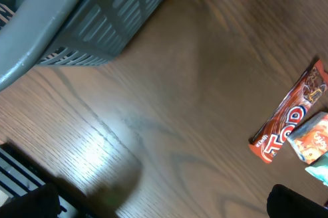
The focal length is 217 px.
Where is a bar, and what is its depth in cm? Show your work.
Pixel: (291, 113)
Edge pixels: (256, 155), (324, 69)
Apparent span = √((324 - 256)² + (155 - 69)²) = 110 px
Physical span ≈ 17.5 cm
Depth = focal length · physical span / apparent span = 217 · 17.5 / 110 = 34.5 cm
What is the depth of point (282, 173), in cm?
37.6
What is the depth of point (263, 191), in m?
0.380
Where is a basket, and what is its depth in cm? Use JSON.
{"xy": [48, 33], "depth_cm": 11.4}
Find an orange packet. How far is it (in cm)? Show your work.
Pixel: (321, 136)
Edge pixels: (305, 122), (326, 151)
Apparent span = √((326 - 305)² + (151 - 122)²) = 36 px
Physical span ≈ 5.4 cm
Depth = focal length · physical span / apparent span = 217 · 5.4 / 36 = 32.6 cm
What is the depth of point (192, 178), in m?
0.378
